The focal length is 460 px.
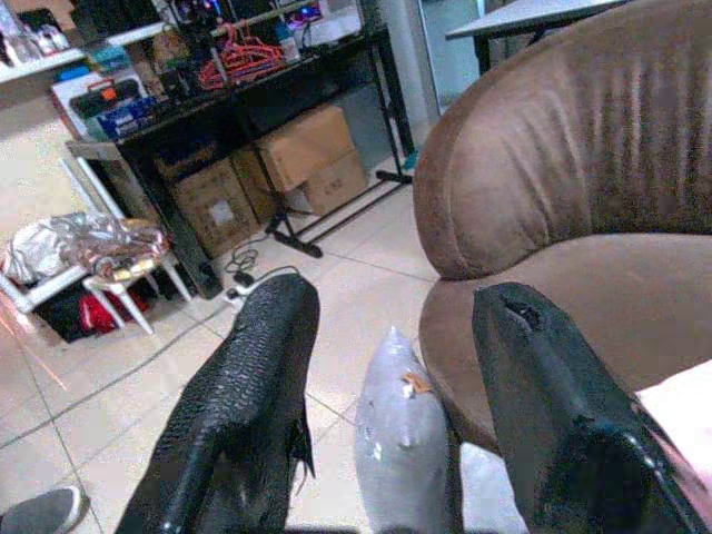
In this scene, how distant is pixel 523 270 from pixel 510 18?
0.677 m

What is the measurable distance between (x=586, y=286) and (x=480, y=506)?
1.228ft

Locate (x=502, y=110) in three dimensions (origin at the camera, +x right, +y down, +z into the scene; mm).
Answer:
(254, -275, 805)

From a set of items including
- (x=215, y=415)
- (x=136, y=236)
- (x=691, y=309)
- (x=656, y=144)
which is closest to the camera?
(x=215, y=415)

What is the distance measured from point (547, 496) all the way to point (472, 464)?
59.9 centimetres

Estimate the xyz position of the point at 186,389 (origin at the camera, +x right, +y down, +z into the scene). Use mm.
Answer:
(-25, 18, 66)

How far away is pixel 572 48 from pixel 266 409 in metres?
0.939

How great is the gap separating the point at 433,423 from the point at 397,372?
0.107 metres

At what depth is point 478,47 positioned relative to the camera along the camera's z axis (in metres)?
1.172

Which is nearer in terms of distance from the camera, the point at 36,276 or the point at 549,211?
the point at 549,211

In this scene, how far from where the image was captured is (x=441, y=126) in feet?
2.736

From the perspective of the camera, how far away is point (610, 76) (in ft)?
2.544

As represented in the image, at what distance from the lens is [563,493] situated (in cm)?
6.6

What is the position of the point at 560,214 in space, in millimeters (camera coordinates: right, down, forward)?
(378, -96, 852)

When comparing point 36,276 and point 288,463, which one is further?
point 36,276

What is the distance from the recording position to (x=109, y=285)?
66.21 inches

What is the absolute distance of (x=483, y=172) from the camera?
0.790m

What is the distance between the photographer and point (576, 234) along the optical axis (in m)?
0.870

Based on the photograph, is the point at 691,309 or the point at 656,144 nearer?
the point at 691,309

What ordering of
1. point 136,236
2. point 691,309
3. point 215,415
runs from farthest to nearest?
point 136,236 > point 691,309 > point 215,415

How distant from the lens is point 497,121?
2.629 ft

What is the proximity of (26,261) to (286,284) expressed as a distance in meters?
2.264

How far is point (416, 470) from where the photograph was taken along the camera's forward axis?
63.9 centimetres
